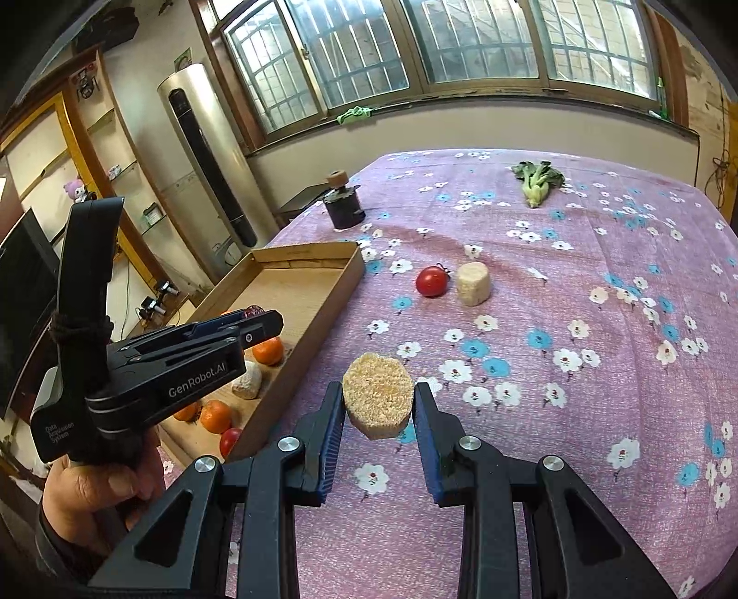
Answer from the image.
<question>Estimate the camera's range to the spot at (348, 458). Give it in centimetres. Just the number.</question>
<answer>19.3</answer>
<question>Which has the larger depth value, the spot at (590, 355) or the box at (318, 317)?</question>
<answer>box at (318, 317)</answer>
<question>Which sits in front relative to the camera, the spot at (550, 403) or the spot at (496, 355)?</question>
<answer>spot at (550, 403)</answer>
